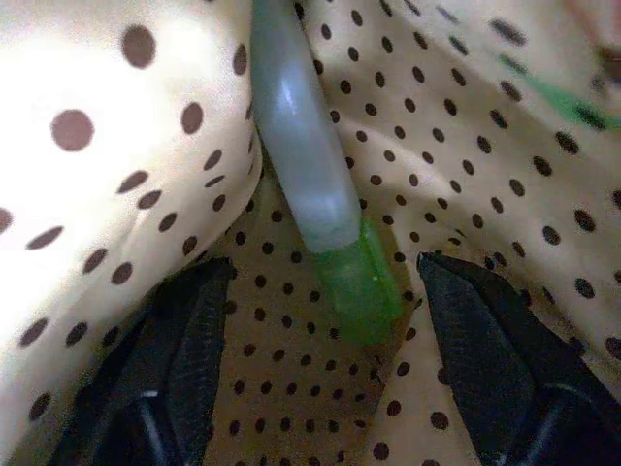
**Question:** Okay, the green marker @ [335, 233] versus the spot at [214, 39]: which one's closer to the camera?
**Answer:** The spot at [214, 39].

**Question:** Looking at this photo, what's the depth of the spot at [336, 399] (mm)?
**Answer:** 119 mm.

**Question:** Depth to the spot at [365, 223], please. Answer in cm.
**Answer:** 11.1 cm.

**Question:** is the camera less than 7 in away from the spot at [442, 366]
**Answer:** Yes.

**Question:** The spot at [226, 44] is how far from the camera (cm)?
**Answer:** 6.2 cm.

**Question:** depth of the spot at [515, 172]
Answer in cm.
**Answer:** 8.6 cm.

